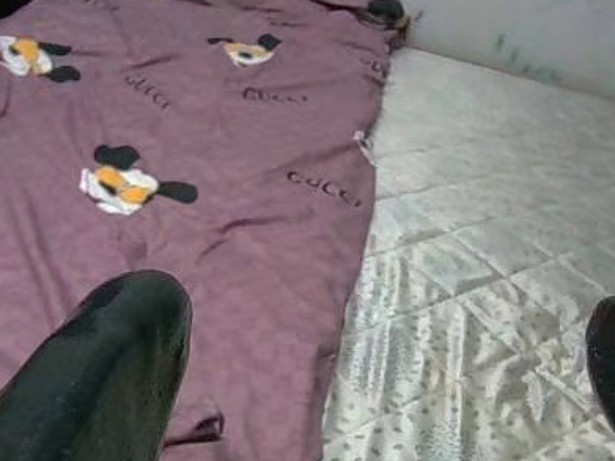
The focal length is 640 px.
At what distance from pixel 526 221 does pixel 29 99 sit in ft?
2.14

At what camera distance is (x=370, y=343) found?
0.59 meters

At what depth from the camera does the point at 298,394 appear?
0.48 m

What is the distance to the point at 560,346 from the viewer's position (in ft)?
2.09

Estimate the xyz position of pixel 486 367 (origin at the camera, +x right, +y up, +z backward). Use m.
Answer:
(0.169, -0.130, -0.593)

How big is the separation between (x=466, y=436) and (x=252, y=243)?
0.921 feet

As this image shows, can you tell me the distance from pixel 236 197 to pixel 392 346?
24.8cm

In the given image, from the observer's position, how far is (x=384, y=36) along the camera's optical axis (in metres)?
1.21

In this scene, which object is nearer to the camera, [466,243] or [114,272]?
[114,272]

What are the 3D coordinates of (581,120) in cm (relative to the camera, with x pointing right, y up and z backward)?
(51.3, 20.6, -118.6)

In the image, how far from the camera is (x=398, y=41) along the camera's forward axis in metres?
1.30

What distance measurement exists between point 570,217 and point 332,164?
1.116 feet

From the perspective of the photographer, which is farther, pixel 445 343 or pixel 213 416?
pixel 445 343

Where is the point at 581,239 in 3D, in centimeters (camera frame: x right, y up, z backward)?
(36.0, -1.2, -82.5)

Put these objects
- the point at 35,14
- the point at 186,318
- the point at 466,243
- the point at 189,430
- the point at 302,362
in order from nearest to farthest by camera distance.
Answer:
1. the point at 186,318
2. the point at 189,430
3. the point at 302,362
4. the point at 466,243
5. the point at 35,14

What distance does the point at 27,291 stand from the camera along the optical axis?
552 millimetres

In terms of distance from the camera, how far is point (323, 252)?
667 mm

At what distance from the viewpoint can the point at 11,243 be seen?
599 millimetres

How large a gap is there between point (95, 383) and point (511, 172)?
948mm

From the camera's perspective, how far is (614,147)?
1.11 m

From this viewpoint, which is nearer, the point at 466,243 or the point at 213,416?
the point at 213,416

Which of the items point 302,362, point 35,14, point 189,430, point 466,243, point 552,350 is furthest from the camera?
point 35,14

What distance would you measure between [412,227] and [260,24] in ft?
1.83
